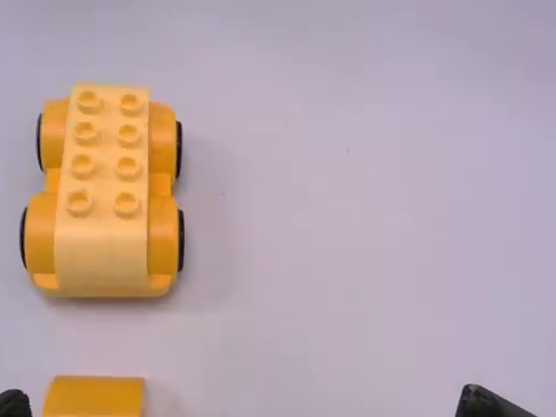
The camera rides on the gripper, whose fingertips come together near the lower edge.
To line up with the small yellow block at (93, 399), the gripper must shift left.
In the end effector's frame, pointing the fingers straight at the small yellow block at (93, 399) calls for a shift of 5.0 centimeters to the left and 3.6 centimeters down.
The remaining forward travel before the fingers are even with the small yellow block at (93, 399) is 4.0 centimeters.
